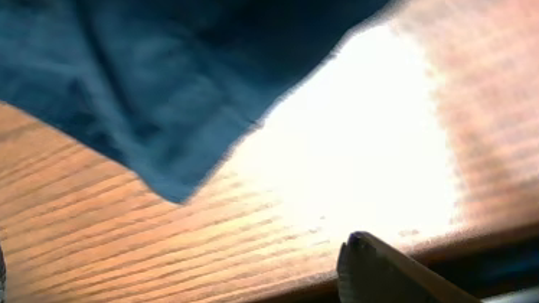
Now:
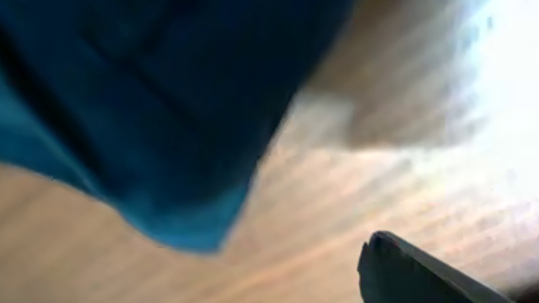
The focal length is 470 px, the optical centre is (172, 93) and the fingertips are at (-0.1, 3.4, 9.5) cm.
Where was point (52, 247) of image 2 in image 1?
[2, 186]
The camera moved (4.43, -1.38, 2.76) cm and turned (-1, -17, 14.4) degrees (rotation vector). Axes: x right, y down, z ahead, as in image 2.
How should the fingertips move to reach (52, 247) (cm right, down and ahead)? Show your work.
Match in image 1: (2, 186)
Lens distortion: small
With the camera's turn undone = (2, 186) rotated by (1, 17, -14.4) degrees = (173, 193)
Shift in x = 173 − 52 = 121 px
Pixels from centre = 173 − 172 = 1 px
Depth = (focal length × move right − pixels from centre × move ahead) ÷ shift = (470 × 4.43 − 1 × 2.76) ÷ 121 = (2082.1 − 2.76) ÷ 121 = 2079.34 ÷ 121 = 17.2 cm
Right of the camera = (x − centre x) × depth ÷ focal length = (52 − 172) × 17.2 ÷ 470 = -4.4 cm
Down from the camera = (y − centre y) × depth ÷ focal length = (247 − 93) × 17.2 ÷ 470 = 5.6 cm
From the fingertips = (right, down, depth) − fingertips = (-4.4, 5.6, 17.2) − (-0.1, 3.4, 9.5) = (-4.3, 2.2, 7.7) cm
Would the fingertips close on that exact spot? no
